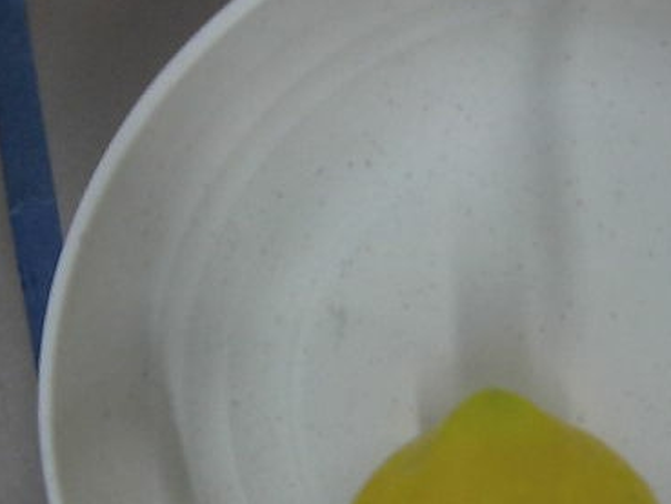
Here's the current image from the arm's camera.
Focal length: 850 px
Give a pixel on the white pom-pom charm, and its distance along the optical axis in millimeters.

not found

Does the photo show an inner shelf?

no

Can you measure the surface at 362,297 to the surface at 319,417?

27 millimeters

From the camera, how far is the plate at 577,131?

156 millimeters

